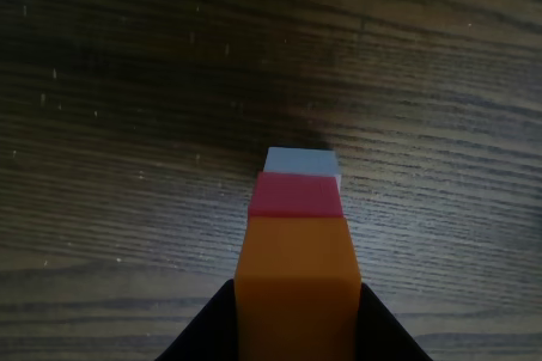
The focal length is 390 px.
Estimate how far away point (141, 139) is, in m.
0.152
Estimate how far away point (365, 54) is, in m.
0.140
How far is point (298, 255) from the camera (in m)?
0.087
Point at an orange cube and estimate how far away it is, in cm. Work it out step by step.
Pixel: (298, 277)
Opposite edges: (236, 294), (359, 294)
Apparent size = 359 - 236 = 123 px
Actual size ~ 2.6 cm
Distance from the camera = focal length * actual size / apparent size = 390 * 2.6 / 123 = 8.2 cm
